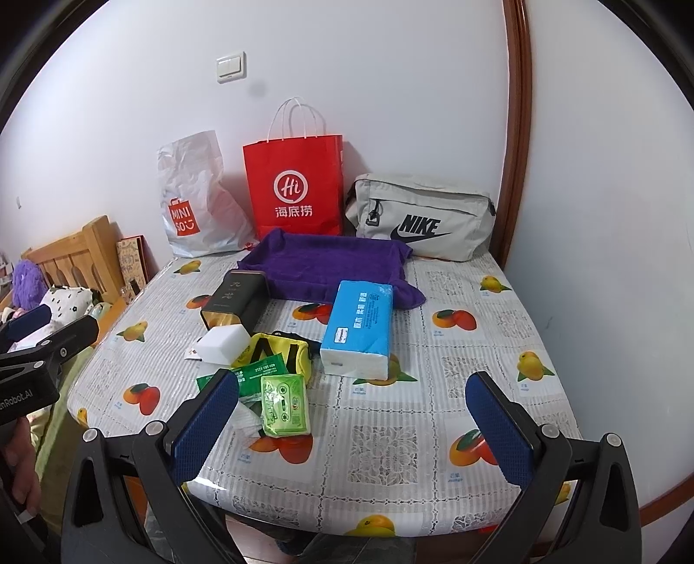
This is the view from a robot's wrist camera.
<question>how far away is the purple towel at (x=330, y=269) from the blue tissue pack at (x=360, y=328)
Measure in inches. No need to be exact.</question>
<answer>The direct distance between the blue tissue pack at (x=360, y=328) and the purple towel at (x=330, y=269) works out to 10 in.</answer>
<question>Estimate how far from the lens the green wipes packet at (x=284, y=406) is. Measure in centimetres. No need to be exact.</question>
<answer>The camera is separated from the green wipes packet at (x=284, y=406) by 28 cm.</answer>
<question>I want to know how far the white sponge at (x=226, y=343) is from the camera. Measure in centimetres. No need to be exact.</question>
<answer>The white sponge at (x=226, y=343) has a depth from the camera of 30 cm.</answer>
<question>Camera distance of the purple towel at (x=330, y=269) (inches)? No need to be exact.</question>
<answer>The distance between the lens and the purple towel at (x=330, y=269) is 23 in.</answer>
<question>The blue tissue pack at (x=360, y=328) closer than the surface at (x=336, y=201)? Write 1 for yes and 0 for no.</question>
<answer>1</answer>
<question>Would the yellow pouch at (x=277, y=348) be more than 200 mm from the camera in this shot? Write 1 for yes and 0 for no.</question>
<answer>1</answer>
